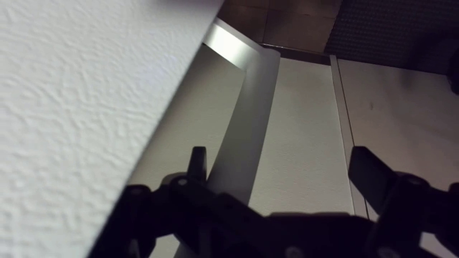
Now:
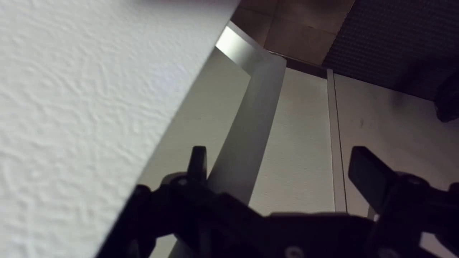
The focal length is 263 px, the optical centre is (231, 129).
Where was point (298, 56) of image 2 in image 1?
[299, 46]
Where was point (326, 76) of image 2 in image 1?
[330, 63]
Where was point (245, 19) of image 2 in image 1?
[240, 15]
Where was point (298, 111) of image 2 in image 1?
[304, 101]
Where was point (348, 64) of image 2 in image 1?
[351, 48]
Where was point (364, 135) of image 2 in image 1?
[375, 118]
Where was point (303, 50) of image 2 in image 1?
[303, 39]
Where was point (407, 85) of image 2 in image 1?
[416, 62]
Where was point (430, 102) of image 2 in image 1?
[443, 76]
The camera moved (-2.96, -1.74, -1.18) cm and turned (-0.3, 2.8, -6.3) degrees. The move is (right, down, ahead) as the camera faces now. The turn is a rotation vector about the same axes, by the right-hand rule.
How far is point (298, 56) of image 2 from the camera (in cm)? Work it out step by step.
Same point in image 1: (299, 46)
Lens distortion: small
Corrected for the turn = (299, 46) rotated by (0.3, -2.8, 6.3) degrees = (294, 53)
Shift in x = 294 - 298 = -4 px, too small to triangulate
Depth by eye ~ 155.8 cm
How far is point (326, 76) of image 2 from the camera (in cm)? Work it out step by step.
Same point in image 1: (330, 63)
Lens distortion: small
Corrected for the turn = (330, 63) rotated by (0.3, -2.8, 6.3) degrees = (322, 73)
Shift in x = 322 - 326 = -4 px, too small to triangulate
Depth by eye ~ 152.7 cm
